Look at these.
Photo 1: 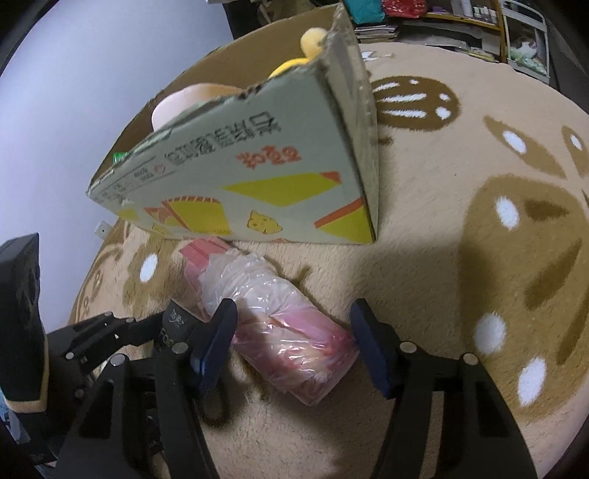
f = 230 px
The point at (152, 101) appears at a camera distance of 7.7in.
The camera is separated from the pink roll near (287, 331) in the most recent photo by 4.2in.
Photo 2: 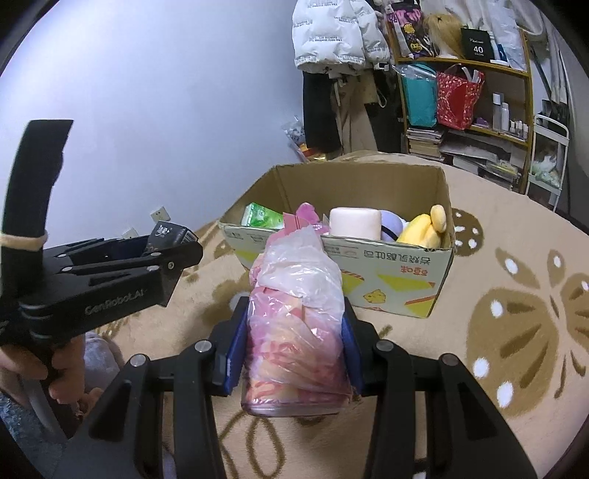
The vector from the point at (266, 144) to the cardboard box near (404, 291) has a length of 48.4in.
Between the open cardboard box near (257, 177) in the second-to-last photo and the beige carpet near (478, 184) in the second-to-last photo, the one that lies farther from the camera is the beige carpet.
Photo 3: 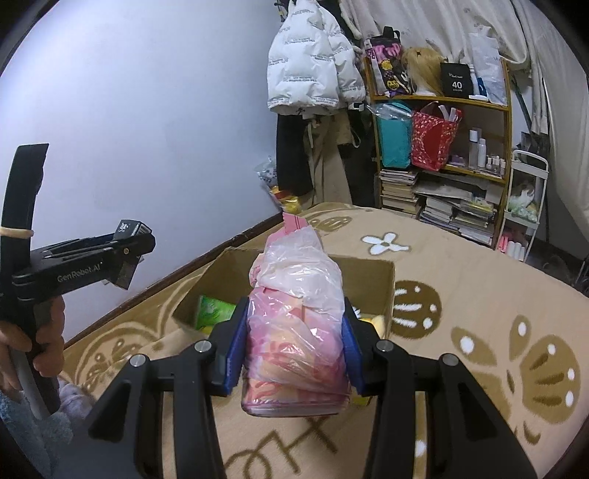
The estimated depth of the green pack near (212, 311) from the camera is 10.5in.
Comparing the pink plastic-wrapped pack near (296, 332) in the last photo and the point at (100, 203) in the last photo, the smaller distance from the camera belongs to the pink plastic-wrapped pack near (296, 332) in the last photo.
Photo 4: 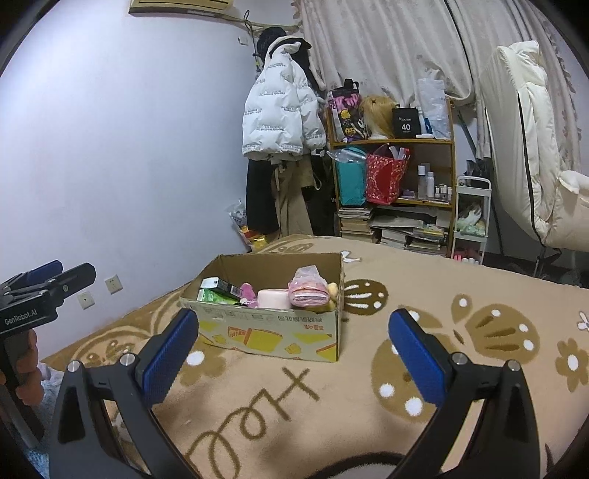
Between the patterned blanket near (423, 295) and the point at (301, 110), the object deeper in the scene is the point at (301, 110).
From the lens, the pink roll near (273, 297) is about 11.8in away.
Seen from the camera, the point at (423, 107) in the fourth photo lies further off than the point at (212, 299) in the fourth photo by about 19.8in.
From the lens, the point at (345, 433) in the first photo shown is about 3.4in away.
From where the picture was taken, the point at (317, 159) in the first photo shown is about 3.0in away.
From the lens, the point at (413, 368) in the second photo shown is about 2.5in away.
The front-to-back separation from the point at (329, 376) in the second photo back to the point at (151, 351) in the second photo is 6.8in.
